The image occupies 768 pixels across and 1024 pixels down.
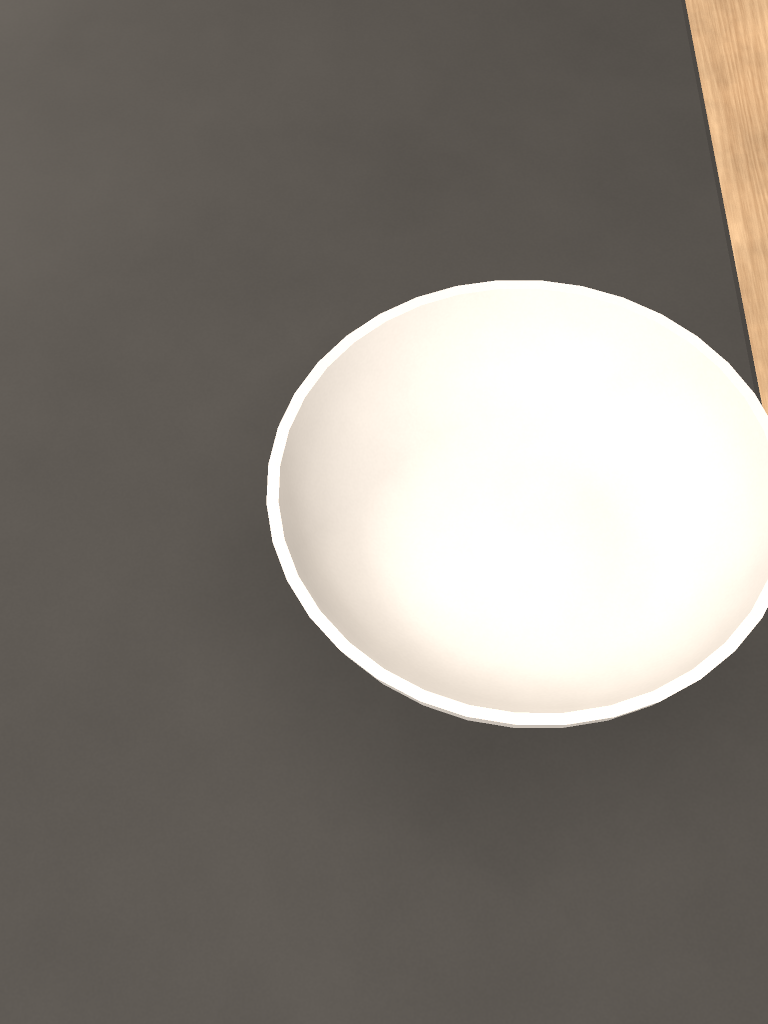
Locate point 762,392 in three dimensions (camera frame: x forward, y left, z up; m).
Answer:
(1.369, -0.317, 0.100)

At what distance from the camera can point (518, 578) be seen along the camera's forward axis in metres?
0.42

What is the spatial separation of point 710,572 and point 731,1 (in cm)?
133.8

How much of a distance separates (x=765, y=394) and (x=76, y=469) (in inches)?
39.76

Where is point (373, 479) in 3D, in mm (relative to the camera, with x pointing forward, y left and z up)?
(435, 3, 9)

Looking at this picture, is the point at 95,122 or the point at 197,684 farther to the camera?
the point at 95,122

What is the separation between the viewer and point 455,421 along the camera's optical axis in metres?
0.45

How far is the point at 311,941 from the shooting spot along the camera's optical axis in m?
0.38

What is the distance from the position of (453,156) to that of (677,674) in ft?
0.65

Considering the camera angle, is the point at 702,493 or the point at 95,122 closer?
the point at 702,493

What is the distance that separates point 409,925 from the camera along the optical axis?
38.0cm

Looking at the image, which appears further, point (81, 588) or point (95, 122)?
point (95, 122)

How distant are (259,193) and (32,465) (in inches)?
4.53

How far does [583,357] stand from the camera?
443 millimetres

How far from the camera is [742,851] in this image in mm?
389

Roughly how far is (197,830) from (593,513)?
133 millimetres

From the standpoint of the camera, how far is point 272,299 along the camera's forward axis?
47.7 cm

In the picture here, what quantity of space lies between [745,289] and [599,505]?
3.423 feet

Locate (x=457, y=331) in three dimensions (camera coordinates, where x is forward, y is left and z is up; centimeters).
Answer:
(44.1, -2.0, 4.9)

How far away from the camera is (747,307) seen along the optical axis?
1417 mm

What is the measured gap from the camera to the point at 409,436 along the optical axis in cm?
44.2
